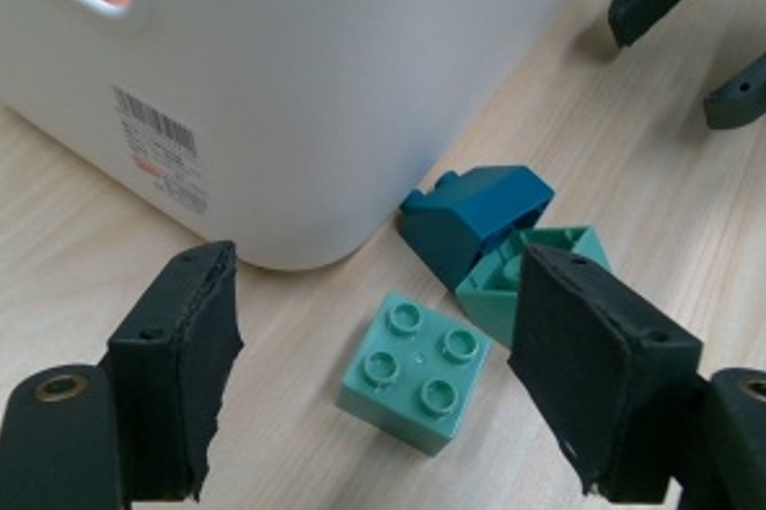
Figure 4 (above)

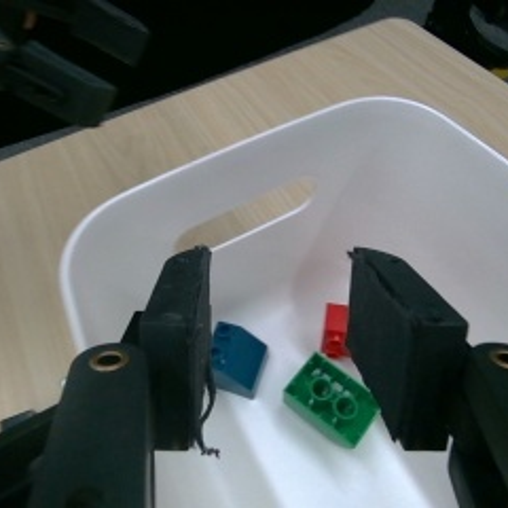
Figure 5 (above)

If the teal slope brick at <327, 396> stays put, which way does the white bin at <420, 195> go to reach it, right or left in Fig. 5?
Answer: left
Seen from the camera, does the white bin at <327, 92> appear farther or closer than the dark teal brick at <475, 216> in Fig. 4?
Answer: closer
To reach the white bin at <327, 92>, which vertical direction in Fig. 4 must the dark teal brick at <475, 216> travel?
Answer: up
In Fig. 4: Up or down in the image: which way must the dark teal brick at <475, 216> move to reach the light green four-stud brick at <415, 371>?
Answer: down
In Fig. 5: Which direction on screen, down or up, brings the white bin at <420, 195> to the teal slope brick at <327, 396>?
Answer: down
